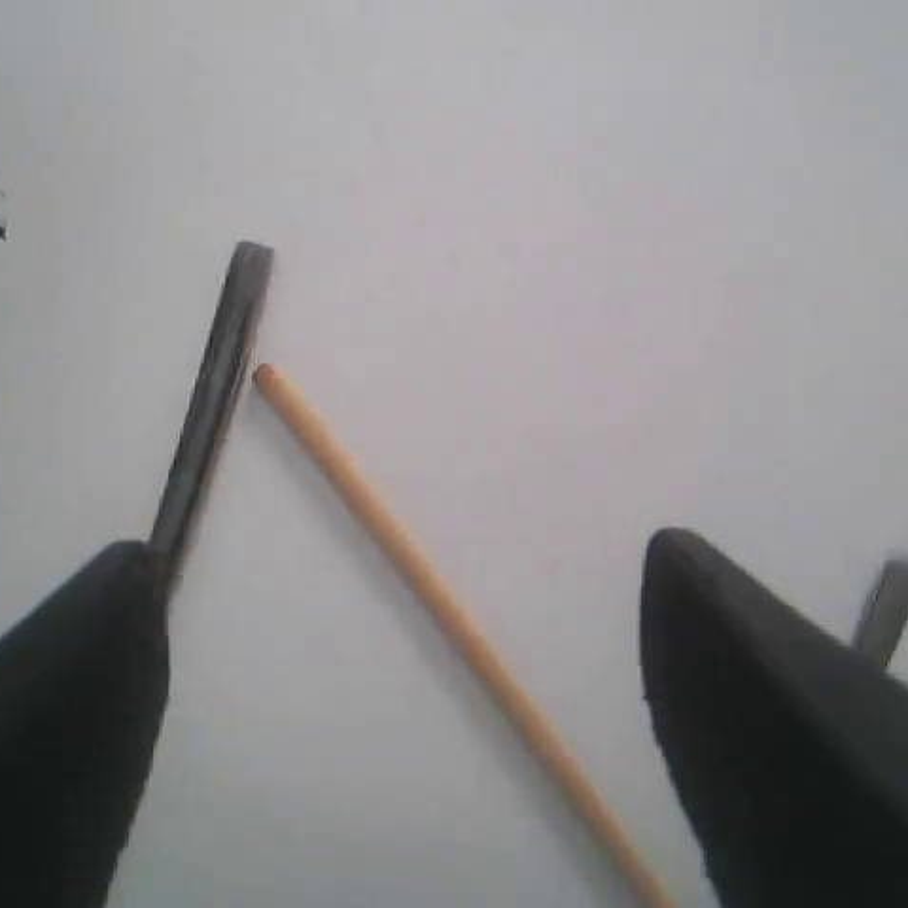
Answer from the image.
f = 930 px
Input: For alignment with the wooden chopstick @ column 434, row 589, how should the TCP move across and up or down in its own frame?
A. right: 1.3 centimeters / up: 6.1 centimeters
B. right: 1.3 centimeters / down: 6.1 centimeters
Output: B. right: 1.3 centimeters / down: 6.1 centimeters
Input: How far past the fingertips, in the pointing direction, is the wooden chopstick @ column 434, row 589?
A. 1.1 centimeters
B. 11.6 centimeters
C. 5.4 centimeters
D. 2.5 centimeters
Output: B. 11.6 centimeters
